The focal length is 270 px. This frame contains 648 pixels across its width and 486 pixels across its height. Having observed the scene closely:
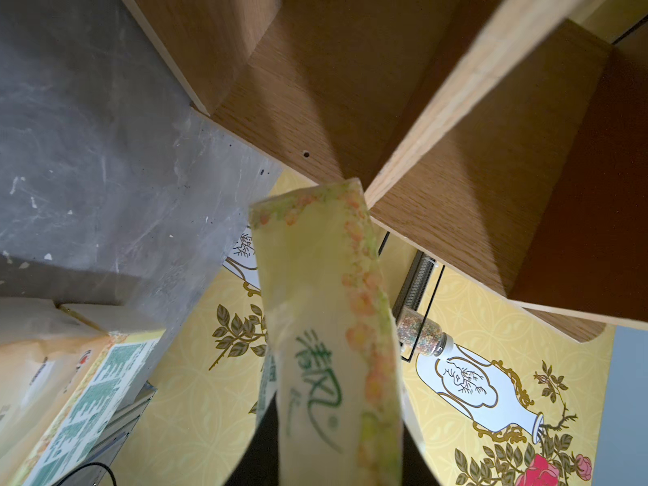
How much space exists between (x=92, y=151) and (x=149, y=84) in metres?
0.056

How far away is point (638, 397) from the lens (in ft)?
2.035

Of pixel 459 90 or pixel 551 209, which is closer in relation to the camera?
pixel 459 90

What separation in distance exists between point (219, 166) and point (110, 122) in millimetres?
158

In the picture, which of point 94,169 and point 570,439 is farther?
point 570,439

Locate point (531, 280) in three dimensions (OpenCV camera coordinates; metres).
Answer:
(0.167, 0.028, 0.217)

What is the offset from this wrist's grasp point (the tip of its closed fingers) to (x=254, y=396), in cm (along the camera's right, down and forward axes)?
(-14.2, 24.5, 46.9)

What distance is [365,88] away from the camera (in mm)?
238

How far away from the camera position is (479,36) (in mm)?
59

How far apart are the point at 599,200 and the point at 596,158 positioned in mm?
43

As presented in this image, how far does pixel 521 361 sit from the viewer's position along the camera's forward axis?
2.177 ft

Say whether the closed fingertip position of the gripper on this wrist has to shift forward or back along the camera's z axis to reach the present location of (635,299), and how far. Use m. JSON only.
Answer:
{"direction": "forward", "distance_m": 0.053}

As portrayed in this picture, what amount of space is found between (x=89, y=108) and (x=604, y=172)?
13.96 inches

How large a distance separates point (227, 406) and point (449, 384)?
48.7cm

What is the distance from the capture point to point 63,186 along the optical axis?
166mm

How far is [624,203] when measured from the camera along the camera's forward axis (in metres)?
0.181

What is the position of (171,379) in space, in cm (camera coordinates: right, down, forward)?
(-30.3, 25.4, 55.1)

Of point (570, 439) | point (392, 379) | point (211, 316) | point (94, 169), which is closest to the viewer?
point (392, 379)

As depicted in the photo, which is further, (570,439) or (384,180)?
(570,439)

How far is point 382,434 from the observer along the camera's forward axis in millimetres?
61

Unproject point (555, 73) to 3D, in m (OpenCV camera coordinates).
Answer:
(0.220, -0.151, 0.251)

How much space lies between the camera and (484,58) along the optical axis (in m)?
0.062

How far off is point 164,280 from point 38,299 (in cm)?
16.4

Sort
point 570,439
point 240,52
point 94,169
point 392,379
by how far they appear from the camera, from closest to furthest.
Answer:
point 392,379 → point 94,169 → point 240,52 → point 570,439

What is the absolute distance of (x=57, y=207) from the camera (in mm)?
170

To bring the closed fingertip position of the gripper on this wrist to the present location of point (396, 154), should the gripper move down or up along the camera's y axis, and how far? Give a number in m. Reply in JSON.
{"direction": "up", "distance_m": 0.085}

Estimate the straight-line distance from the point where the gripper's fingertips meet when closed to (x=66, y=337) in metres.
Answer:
0.171
